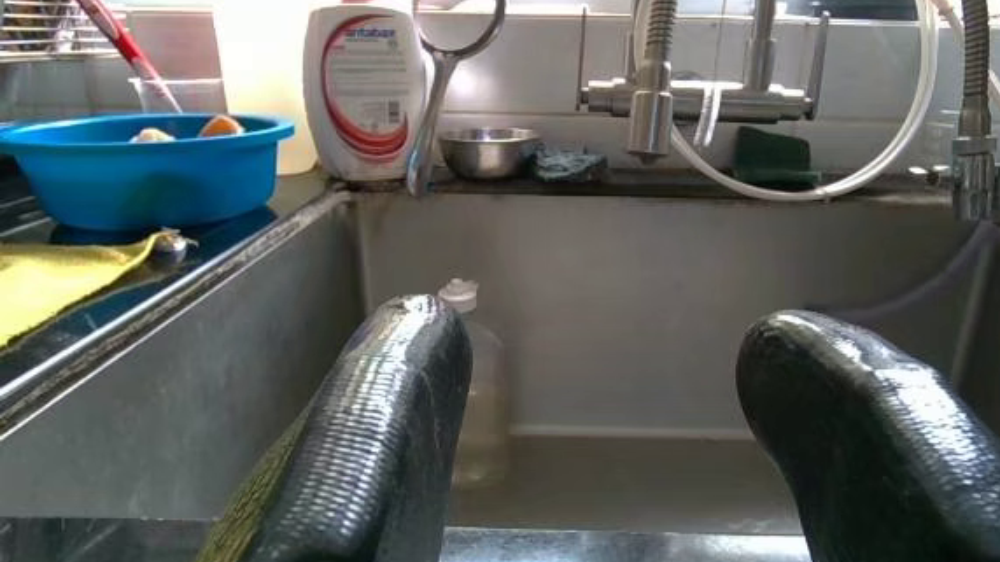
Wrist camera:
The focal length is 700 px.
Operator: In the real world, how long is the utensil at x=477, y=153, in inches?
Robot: 2.8 inches.
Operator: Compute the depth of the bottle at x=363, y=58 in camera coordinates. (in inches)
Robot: Looks like 20.9 inches.
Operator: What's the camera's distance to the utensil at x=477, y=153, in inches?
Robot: It's roughly 21.8 inches from the lens.
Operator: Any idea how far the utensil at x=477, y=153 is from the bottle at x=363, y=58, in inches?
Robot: About 4.3 inches, straight-line.
